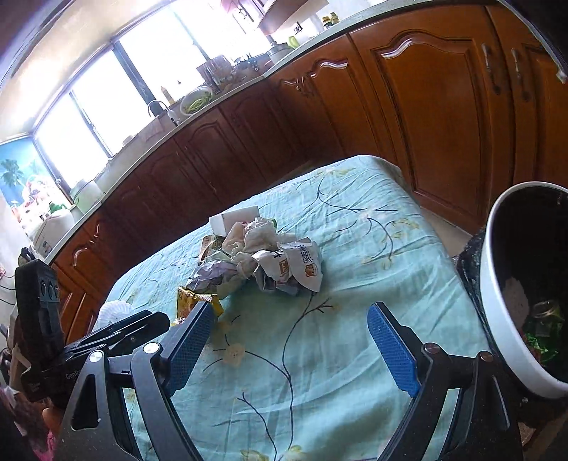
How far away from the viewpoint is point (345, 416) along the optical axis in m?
0.107

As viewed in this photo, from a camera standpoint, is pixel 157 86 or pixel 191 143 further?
pixel 157 86

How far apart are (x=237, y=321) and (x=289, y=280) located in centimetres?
8.0

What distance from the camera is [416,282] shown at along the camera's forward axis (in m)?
0.151

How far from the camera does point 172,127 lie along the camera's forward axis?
1436mm

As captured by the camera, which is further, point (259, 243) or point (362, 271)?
point (259, 243)

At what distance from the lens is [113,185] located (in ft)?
3.556

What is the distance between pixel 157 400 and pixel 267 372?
133 millimetres

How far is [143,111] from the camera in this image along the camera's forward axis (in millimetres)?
1386

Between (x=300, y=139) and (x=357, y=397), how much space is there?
1506 millimetres

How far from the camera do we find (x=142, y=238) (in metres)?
1.330

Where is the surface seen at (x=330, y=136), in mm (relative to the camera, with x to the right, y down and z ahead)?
(220, -547, 1015)

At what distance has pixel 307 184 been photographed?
348mm

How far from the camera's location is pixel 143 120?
55.84 inches

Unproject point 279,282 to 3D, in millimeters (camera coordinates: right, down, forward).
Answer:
(-7, 34, 187)

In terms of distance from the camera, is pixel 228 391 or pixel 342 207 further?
pixel 342 207

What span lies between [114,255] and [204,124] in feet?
3.234

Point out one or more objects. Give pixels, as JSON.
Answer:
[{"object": "bright window", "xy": [107, 106]}]
